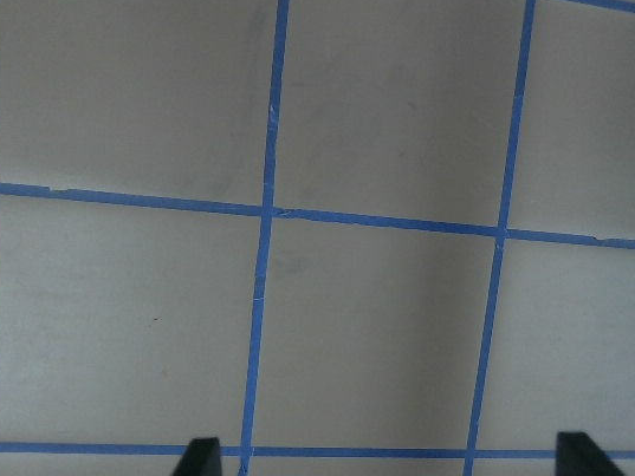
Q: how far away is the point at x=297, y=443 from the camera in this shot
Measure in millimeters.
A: It's 543 millimeters away.
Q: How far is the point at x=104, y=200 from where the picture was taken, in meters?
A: I'd estimate 0.498 meters.
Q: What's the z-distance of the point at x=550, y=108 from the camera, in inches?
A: Around 21.1 inches.
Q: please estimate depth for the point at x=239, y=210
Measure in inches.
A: The point at x=239, y=210 sits about 20.2 inches away.
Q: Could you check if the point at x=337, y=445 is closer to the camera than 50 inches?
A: yes
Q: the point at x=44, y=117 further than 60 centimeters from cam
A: no
